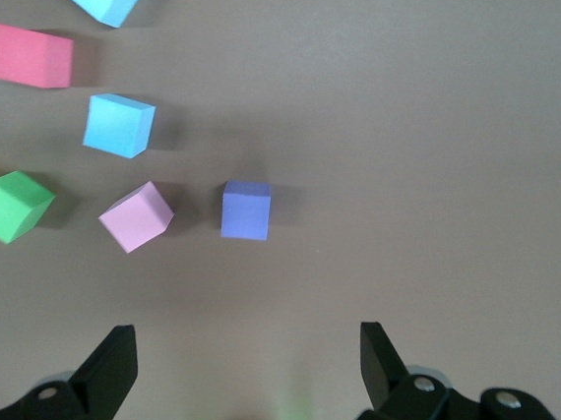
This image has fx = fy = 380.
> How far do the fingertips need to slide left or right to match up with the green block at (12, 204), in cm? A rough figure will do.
Around 32cm to the left.
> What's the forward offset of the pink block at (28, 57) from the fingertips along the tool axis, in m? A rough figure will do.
0.29m ahead.
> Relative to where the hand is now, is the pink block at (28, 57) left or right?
Left, no doubt.
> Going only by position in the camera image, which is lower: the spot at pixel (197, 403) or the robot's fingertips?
In the camera image, the spot at pixel (197, 403) appears lower than the robot's fingertips.
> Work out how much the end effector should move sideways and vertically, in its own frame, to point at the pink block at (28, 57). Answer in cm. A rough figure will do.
It's 26cm to the left and 18cm up.
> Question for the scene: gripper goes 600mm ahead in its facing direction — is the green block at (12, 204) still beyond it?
no
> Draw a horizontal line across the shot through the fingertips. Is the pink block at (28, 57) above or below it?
The pink block at (28, 57) appears above the fingertips in the shot.
